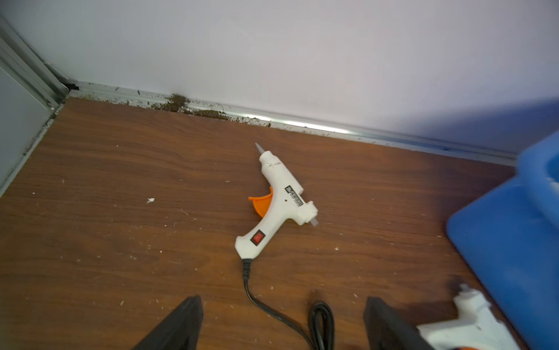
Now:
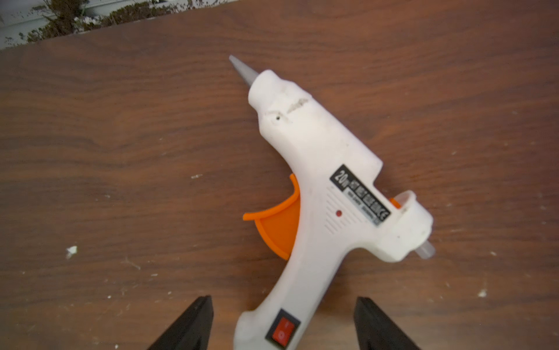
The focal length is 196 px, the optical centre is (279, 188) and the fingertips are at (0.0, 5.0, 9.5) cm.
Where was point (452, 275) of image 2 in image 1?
[326, 239]
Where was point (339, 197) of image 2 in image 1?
[287, 195]
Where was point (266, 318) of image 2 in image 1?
[251, 232]
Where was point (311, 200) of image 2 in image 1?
[277, 194]
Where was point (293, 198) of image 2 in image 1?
[270, 194]
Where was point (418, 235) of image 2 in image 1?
[311, 213]
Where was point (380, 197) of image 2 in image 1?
[300, 198]
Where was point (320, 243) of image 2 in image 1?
[278, 210]
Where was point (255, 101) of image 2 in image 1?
[262, 159]
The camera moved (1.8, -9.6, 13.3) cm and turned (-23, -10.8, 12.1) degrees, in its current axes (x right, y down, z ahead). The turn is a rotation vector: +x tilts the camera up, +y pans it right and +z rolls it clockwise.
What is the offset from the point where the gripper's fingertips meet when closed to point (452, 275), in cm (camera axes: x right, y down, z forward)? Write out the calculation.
Same point in image 1: (326, 239)
Lens distortion: small
Without the rotation = (326, 239) rotated by (23, 10.8, -12.1) degrees = (369, 144)
Shift in y = 144 - 275 = -131 px
Pixels from centre = 144 - 188 = -44 px
Depth = (focal length × move down - pixels from centre × move ahead) / shift = (196 × (-9.6) - (-44) × 13.3) / (-131) = (-1881.6 - (-585.2)) / (-131) = -1296.4 / (-131) = 9.9 cm
Right of the camera ≈ 8.8 cm
Down from the camera ≈ 4.1 cm
From the fingertips = (right, down, depth) - fingertips = (8.8, 4.1, 9.9) - (0.0, 5.0, 9.5) = (8.8, -0.9, 0.4) cm
Would closing now pinch that exact spot? no
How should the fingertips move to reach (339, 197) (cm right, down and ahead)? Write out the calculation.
Same point in image 1: (287, 195)
Lens distortion: small
Without the rotation = (287, 195) rotated by (23, 10.8, -12.1) degrees = (319, 106)
Shift in y = 106 - 197 = -91 px
Pixels from centre = 106 - 188 = -82 px
Depth = (focal length × move down - pixels from centre × move ahead) / shift = (196 × (-9.6) - (-82) × 13.3) / (-91) = (-1881.6 - (-1090.6)) / (-91) = -791 / (-91) = 8.7 cm
Right of the camera = (x - centre x) × depth / focal length = (339 - 279) × 8.7 / 196 = 2.7 cm
Down from the camera = (y - centre y) × depth / focal length = (197 - 188) × 8.7 / 196 = 0.4 cm
From the fingertips = (right, down, depth) - fingertips = (2.7, 0.4, 8.7) - (0.0, 5.0, 9.5) = (2.7, -4.6, -0.8) cm
Would closing now pinch that exact spot? no
